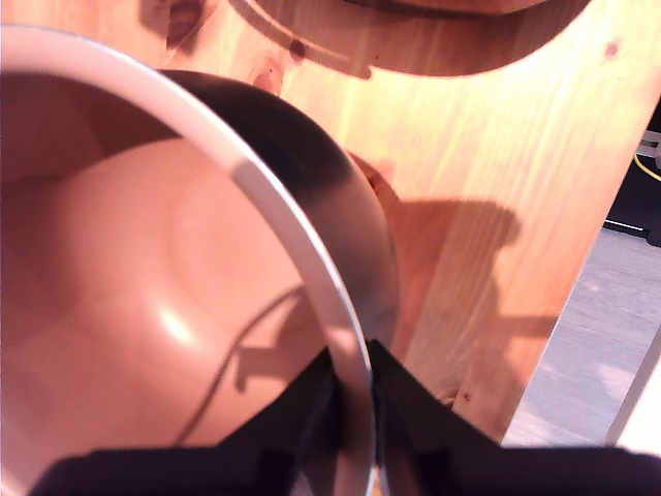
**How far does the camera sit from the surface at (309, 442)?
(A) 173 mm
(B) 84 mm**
(B)

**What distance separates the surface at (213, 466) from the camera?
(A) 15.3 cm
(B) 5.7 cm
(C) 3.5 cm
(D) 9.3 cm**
(B)

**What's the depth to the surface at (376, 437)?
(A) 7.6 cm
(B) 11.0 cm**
(B)

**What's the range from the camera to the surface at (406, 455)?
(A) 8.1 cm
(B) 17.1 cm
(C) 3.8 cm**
(A)

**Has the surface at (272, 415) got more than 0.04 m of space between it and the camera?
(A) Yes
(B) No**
(A)

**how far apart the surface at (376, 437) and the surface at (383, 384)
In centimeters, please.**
1.6 cm.

